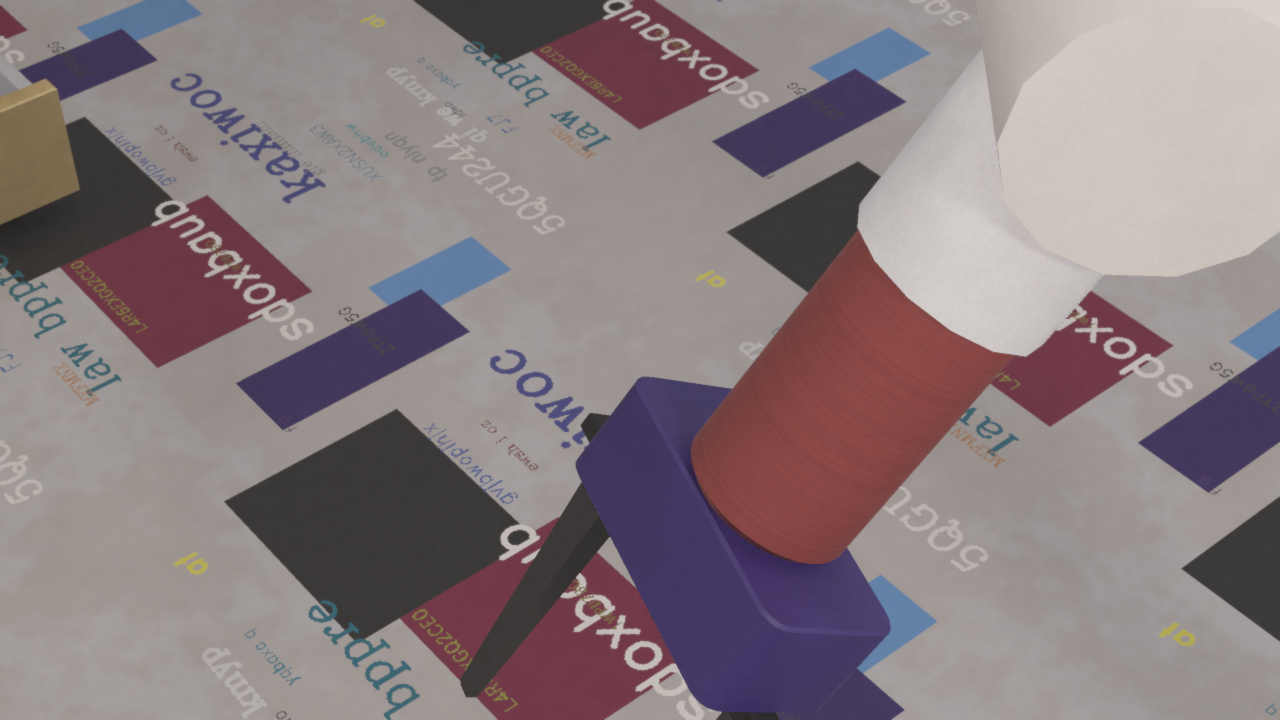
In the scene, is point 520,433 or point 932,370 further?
point 520,433

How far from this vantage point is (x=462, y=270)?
1133 millimetres

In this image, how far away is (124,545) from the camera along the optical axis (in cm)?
98.8

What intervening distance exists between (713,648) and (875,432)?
0.07m

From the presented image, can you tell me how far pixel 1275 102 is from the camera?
0.43m

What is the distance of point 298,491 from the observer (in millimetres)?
1013

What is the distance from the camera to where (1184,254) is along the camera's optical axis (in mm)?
453

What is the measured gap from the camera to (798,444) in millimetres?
499

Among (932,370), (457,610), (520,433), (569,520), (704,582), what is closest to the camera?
(932,370)

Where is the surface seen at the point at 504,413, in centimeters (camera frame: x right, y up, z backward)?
(-6.7, -2.7, -105.3)

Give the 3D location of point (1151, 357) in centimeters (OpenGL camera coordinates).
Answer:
(26.1, 0.1, -108.3)

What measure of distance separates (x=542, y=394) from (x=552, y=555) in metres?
0.47

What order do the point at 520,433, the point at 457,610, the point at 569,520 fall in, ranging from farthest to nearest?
the point at 520,433 → the point at 457,610 → the point at 569,520

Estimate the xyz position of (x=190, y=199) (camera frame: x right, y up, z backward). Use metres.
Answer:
(-0.250, 0.089, -1.178)

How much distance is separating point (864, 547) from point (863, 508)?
1.581 ft

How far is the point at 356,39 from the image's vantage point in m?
1.29

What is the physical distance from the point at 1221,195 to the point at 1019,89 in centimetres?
5.2

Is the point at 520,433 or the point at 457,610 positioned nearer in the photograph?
the point at 457,610

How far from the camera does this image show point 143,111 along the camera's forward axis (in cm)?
123.9

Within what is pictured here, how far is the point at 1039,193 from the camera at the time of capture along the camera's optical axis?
1.454ft

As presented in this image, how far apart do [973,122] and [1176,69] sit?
0.174 feet

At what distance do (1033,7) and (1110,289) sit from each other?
2.318 feet
